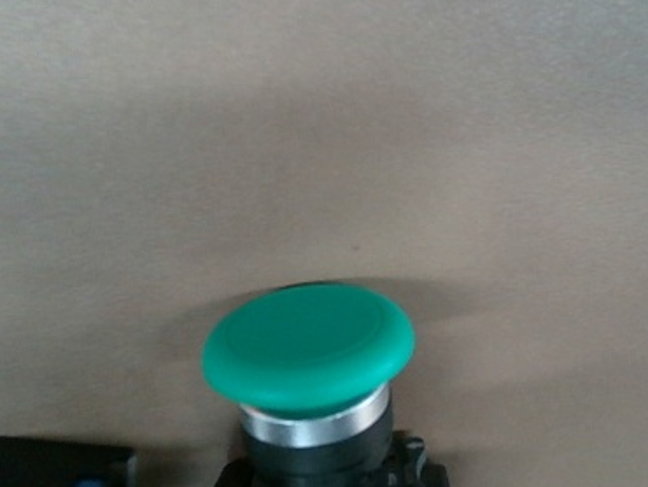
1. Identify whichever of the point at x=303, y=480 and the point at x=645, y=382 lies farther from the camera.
The point at x=645, y=382
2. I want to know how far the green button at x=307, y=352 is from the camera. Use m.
Approx. 0.124 meters
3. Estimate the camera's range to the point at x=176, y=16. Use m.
Approx. 0.126 meters
